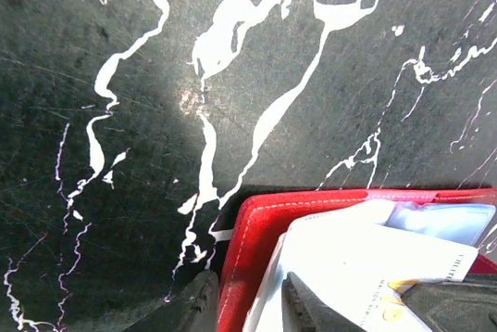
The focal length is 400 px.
- In which direction and by how much should the end effector translate sideways to align with the red cover @ <270, 212>, in m?
- right: 0.008 m
- Range to the red cover @ <270, 212>?
1. 0.139 m
2. 0.034 m
3. 0.068 m
- 1
